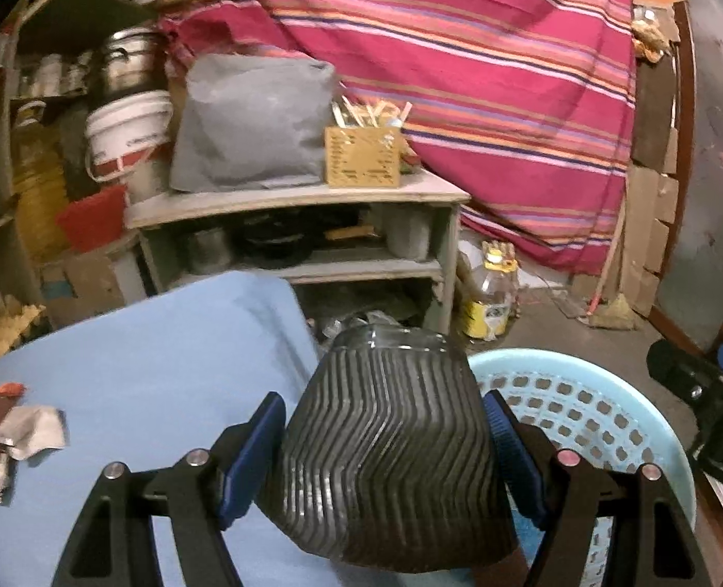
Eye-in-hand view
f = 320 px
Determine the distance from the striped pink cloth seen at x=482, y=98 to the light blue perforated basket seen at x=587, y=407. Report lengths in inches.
approx. 37.1 in

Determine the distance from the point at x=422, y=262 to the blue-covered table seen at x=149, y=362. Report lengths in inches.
approx. 24.8 in

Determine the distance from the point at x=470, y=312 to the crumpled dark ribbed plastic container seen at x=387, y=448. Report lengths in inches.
approx. 37.7 in

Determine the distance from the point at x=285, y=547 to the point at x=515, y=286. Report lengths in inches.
approx. 41.8 in

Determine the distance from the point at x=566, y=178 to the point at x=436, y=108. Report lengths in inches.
approx. 22.5 in

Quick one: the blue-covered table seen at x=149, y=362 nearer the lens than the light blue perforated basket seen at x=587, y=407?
nope

